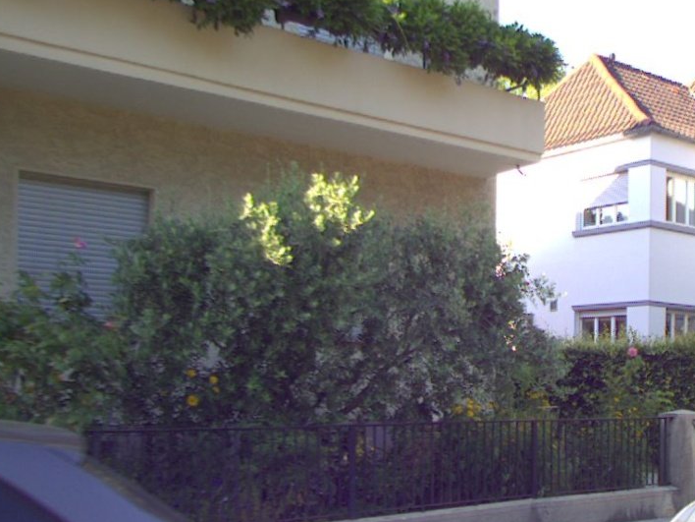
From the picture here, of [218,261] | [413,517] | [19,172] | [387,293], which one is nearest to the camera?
[218,261]

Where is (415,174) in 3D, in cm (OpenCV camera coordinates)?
(85, -99, 1190)

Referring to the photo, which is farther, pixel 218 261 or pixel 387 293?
pixel 387 293

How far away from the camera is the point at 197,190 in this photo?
10.3 meters

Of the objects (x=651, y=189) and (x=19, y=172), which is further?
(x=651, y=189)

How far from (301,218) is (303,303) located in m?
0.65

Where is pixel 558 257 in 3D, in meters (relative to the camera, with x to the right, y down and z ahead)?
(5.23, -0.10, 23.88)

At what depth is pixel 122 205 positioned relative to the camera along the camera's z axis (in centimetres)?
1001

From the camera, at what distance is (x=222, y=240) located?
7482 millimetres

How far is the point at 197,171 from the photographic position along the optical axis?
33.9ft

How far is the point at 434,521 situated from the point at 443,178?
522 cm

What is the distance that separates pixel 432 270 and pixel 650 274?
13.4 meters

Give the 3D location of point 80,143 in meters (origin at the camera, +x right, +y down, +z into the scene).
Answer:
(-2.48, -1.03, 9.67)

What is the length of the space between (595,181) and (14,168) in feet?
54.7

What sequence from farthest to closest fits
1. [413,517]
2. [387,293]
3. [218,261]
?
[387,293], [413,517], [218,261]

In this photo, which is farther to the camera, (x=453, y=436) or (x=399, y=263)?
(x=399, y=263)

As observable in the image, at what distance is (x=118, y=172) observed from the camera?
983 cm

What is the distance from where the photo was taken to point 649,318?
21428 mm

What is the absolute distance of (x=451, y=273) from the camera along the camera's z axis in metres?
9.33

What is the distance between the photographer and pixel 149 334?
296 inches

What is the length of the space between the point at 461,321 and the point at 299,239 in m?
1.81

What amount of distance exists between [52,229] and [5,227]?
46 centimetres

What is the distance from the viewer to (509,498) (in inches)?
336
